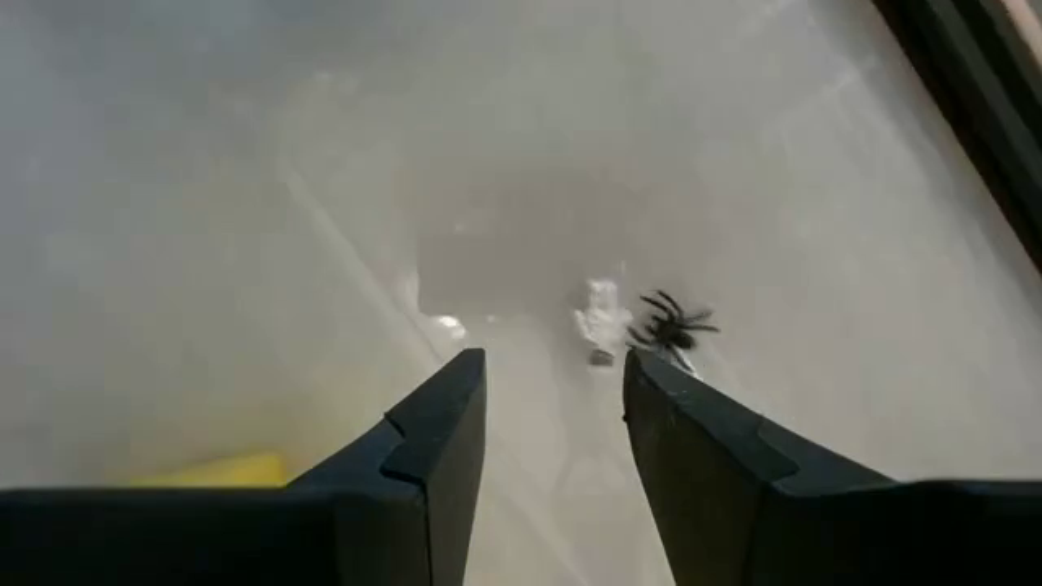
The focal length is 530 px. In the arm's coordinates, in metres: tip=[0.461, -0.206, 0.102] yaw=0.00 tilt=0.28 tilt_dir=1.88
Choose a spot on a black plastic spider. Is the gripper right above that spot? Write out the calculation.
Black plastic spider: at (668, 331)
Where the gripper would land: (566, 316)
Gap right in the image ≈ 0.039 m
Gap up in the image ≈ -0.005 m
Image right, in the arm's axes = (cos(yaw), sin(yaw)) = (cos(0.00), sin(0.00)) = (1.000, 0.000)
Image up, in the arm's axes = (-sin(yaw), cos(yaw)) = (0.000, 1.000)
Move = gap right × image right + gap up × image up = 0.039 × (1.000, 0.000) + (-0.005) × (0.000, 1.000) = (0.039, -0.005) m
Target = tip + move = (0.461, -0.206) + (0.039, -0.005) = (0.500, -0.211) m
Distance to move = √(0.039² + (-0.005)²) = 0.039 m
Lined up (within 0.02 m)? 0.039 ≥ 0.02, so no
